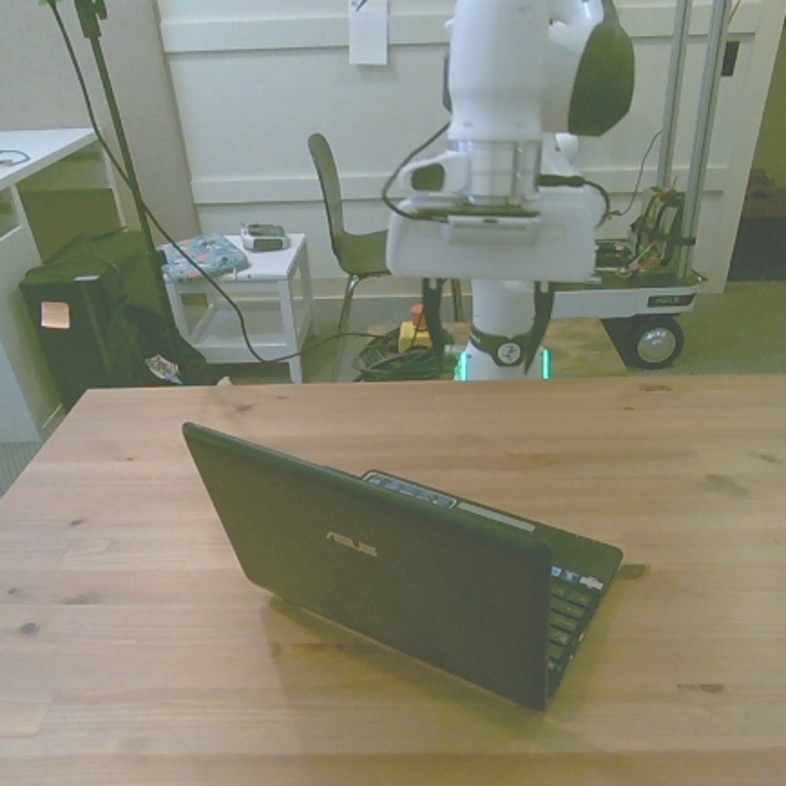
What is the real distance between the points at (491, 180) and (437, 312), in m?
0.141
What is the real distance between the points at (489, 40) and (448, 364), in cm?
29.3
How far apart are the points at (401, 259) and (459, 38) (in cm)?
19.2
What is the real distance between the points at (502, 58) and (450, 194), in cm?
11.5
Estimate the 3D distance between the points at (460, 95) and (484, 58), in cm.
3.7
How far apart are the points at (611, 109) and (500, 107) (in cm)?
13.4
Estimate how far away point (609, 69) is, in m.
0.639
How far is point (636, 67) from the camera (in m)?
0.653
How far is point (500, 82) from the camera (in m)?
0.581
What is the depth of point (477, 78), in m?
0.587
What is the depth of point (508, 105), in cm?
59.1
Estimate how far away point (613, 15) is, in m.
0.680
